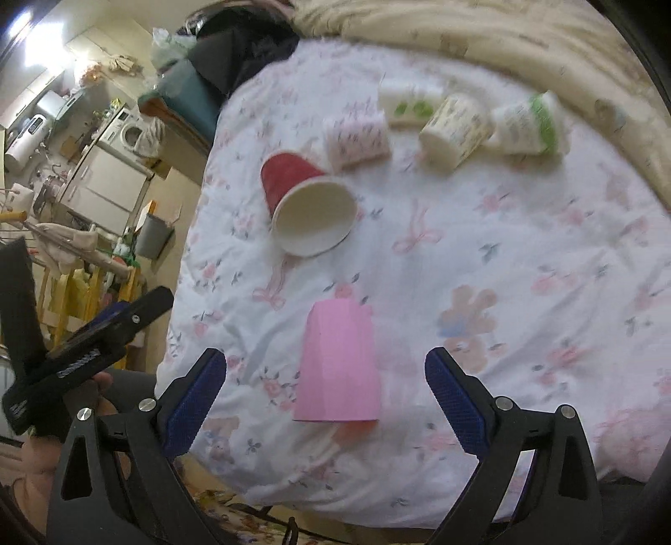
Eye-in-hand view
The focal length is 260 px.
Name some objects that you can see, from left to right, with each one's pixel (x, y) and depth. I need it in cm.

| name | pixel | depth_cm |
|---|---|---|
| gray trash bin | [154, 234] | 131.7 |
| red paper cup | [311, 212] | 24.2 |
| pink cup | [339, 380] | 16.3 |
| beige patterned paper cup | [461, 123] | 19.7 |

